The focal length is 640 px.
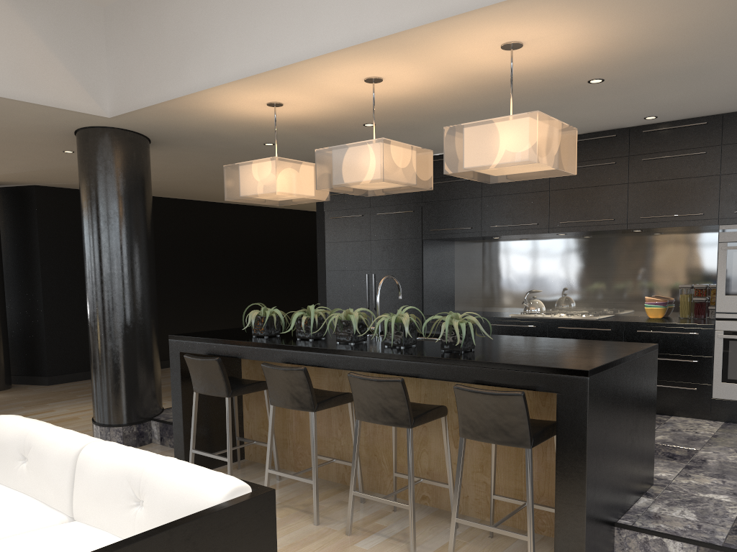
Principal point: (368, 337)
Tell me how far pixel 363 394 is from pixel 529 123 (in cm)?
164

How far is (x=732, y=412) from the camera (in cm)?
523

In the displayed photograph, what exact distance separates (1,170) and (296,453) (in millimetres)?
5295

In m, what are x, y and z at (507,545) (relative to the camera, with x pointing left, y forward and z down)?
(-0.76, 3.51, 1.15)

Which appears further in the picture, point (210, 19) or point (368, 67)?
point (210, 19)

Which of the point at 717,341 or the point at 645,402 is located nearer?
the point at 645,402

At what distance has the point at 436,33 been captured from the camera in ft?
10.8

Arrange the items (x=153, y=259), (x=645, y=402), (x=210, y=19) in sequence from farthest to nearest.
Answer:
(x=153, y=259) → (x=210, y=19) → (x=645, y=402)

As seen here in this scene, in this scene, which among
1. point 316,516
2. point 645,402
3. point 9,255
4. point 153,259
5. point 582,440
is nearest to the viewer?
point 582,440

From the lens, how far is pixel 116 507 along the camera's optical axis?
250 cm

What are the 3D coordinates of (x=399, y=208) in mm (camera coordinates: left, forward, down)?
(-342, 7093, -1439)

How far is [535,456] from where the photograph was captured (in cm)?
361

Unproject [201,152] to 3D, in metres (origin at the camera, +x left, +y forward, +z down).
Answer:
(1.69, 6.40, -1.86)

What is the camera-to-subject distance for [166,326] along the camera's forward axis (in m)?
10.3

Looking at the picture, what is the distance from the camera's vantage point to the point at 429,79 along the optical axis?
4.07m

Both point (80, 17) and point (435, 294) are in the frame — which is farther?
point (435, 294)

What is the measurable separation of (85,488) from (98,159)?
3527 millimetres

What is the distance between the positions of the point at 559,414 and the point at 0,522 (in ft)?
8.03

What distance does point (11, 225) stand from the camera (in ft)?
28.6

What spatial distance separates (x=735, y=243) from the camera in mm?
5105

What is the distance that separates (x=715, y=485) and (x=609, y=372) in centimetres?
136

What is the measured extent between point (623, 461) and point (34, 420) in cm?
299

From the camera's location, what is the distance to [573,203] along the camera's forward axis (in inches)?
231
